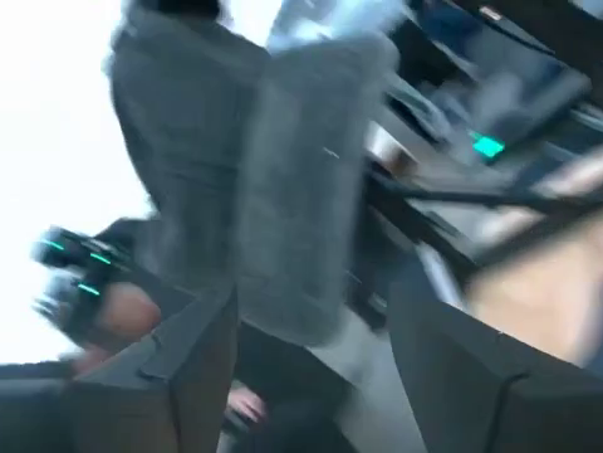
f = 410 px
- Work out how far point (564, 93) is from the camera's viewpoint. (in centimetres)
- 87.6 cm
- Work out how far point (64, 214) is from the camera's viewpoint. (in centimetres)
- 268.1 cm
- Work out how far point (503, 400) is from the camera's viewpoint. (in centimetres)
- 6.3 cm
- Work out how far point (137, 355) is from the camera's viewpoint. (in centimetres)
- 6.4 cm
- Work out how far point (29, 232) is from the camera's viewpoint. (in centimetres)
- 253.2 cm
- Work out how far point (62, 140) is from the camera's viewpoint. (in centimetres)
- 271.4 cm
